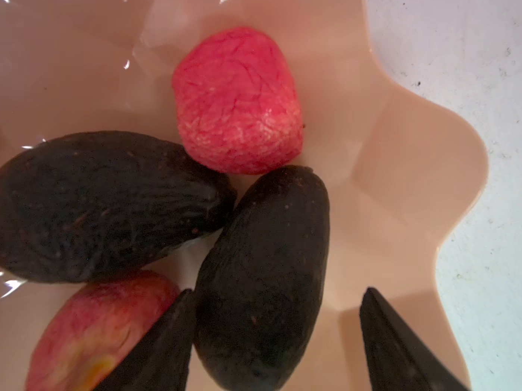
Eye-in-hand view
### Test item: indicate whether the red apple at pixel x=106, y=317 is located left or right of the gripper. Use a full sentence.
Measured against the claw, the red apple at pixel x=106, y=317 lies left.

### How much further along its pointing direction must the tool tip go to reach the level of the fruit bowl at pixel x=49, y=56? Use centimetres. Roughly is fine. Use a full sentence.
The fingertips would draw even with the fruit bowl at pixel x=49, y=56 after a forward move of 5 cm.

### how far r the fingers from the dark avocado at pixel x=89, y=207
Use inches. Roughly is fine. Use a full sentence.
The gap from the gripper tips to the dark avocado at pixel x=89, y=207 is around 3 in.

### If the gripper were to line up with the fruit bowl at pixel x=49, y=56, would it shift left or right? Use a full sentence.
With respect to the fingers, the fruit bowl at pixel x=49, y=56 is located on the left.

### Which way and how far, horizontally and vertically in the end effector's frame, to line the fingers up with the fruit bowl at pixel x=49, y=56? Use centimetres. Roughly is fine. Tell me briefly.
Shift 10 cm left and 8 cm up.

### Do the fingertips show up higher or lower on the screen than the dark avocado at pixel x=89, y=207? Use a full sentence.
The fingertips are lower in the picture.

